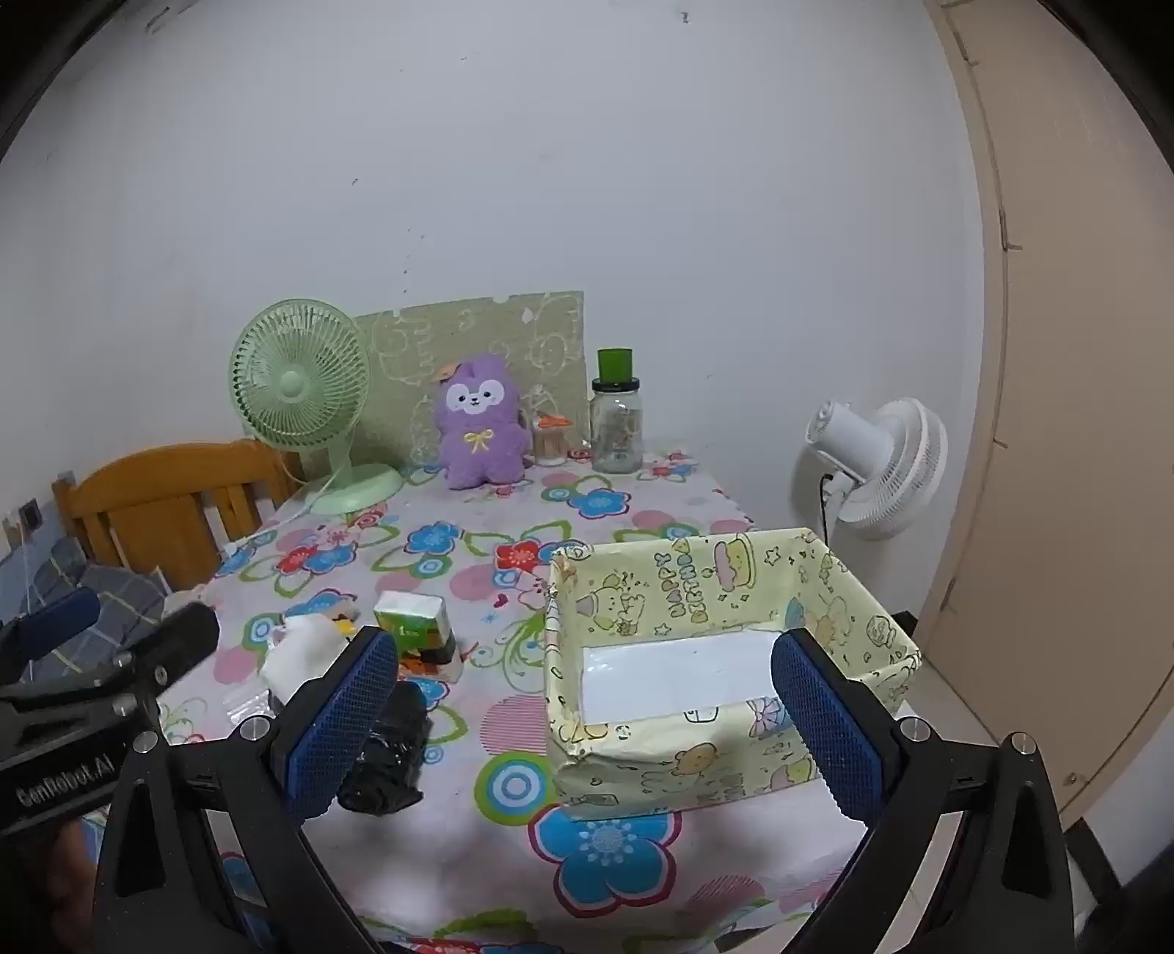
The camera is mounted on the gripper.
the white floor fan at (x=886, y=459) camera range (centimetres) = 69
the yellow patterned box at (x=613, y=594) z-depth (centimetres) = 32
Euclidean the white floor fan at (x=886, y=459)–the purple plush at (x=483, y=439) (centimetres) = 71
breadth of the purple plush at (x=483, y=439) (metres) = 0.13
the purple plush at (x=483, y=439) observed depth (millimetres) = 666
